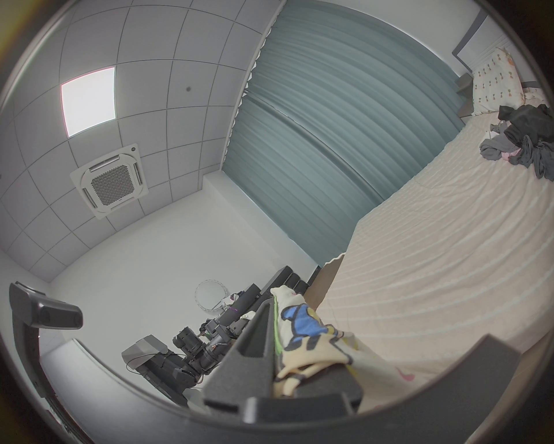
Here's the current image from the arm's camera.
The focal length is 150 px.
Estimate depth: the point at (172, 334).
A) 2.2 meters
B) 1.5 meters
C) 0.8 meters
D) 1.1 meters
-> B)
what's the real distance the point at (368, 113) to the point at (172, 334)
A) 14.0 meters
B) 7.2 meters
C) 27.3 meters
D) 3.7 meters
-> D)
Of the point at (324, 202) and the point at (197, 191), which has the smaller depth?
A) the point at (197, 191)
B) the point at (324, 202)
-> B)
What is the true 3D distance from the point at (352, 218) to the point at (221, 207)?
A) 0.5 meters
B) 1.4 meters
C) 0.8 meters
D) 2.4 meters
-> D)
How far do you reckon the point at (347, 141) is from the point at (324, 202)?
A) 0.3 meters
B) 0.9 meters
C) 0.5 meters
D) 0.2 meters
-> B)
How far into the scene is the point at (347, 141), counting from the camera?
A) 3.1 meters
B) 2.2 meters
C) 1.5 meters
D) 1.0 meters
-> C)
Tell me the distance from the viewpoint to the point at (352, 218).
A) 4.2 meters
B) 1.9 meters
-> B)
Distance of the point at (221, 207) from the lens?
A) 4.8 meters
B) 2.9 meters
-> B)
